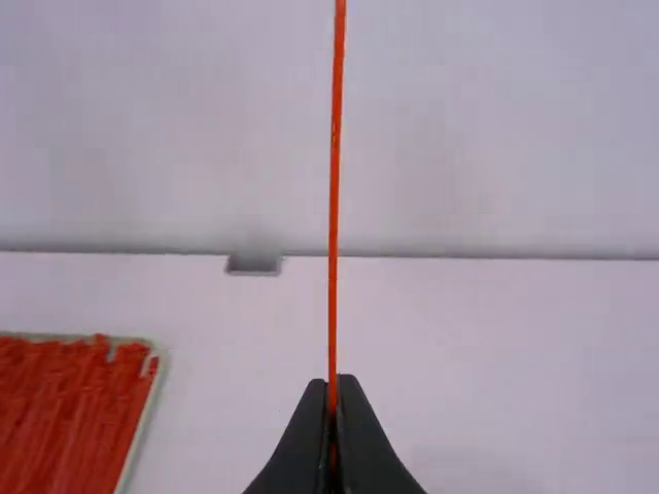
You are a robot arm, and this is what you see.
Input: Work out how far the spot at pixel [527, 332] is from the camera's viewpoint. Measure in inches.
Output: 16.3
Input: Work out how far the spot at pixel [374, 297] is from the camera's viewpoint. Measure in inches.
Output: 17.7
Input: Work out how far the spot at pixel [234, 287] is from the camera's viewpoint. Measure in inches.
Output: 18.2
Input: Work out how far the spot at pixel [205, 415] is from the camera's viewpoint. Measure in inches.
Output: 14.4
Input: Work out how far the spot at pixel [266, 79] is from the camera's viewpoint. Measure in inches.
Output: 14.0
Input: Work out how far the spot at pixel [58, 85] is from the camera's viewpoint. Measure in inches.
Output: 14.4
